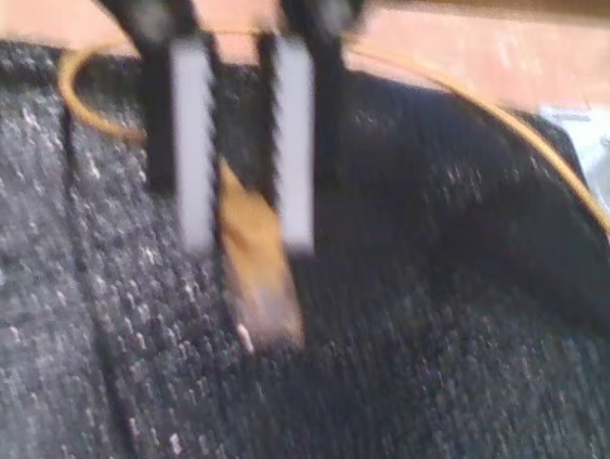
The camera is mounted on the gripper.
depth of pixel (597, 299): 52.1 centimetres.
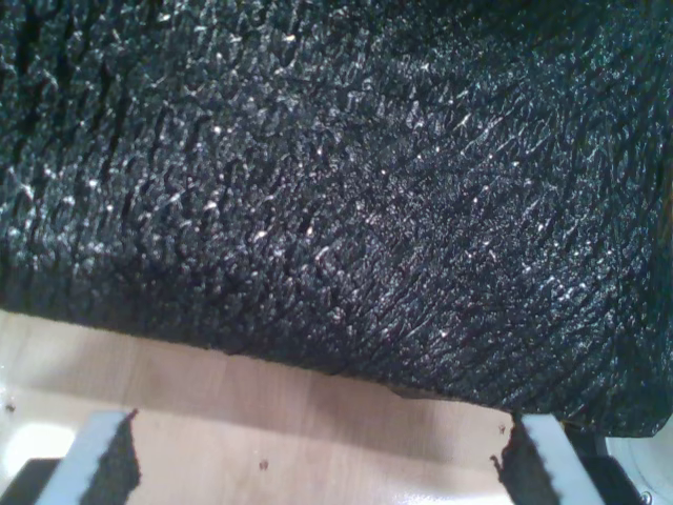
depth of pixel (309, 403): 31.6 centimetres.
